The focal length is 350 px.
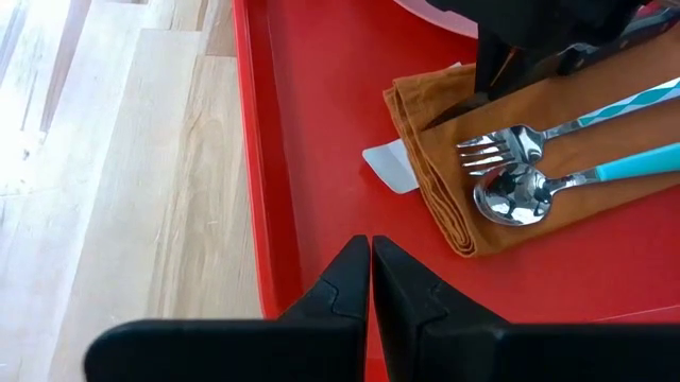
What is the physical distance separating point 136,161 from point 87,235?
0.177 feet

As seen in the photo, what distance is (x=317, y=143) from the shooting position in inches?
9.09

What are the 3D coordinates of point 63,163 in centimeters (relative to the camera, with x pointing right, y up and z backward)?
(-18.6, 2.0, -22.6)

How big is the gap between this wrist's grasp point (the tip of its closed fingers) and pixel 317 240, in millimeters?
106

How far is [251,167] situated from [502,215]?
0.513ft

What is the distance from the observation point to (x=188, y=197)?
22.1 centimetres

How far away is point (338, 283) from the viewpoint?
72 millimetres

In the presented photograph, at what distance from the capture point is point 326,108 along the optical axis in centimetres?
23.9

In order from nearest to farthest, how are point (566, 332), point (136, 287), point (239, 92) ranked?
point (566, 332) → point (136, 287) → point (239, 92)

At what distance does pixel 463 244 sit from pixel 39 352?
250 millimetres

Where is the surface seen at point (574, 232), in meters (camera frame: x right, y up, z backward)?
(0.146, -0.024, -0.216)

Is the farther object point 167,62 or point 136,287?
point 167,62

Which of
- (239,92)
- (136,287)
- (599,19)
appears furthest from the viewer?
(239,92)

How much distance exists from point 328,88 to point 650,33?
22.9cm

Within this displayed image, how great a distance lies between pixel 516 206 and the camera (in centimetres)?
20.6

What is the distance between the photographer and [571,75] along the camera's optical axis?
0.777ft

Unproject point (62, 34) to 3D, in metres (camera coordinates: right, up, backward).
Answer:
(-0.210, 0.120, -0.255)

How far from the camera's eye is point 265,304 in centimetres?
19.0

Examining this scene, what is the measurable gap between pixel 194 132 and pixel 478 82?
184mm

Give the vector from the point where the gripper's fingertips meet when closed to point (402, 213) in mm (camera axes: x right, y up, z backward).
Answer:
(27, 7, -108)

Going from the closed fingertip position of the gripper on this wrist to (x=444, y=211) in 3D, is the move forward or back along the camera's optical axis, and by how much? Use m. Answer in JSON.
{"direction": "forward", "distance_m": 0.097}

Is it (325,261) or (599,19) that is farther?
(325,261)

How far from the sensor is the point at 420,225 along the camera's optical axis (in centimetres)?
21.5

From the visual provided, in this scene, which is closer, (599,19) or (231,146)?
(599,19)

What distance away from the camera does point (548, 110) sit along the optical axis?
0.231 m

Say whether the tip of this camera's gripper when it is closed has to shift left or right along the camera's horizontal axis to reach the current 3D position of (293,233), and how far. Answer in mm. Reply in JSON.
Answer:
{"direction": "left", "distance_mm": 40}

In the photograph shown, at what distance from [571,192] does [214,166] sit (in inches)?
9.06
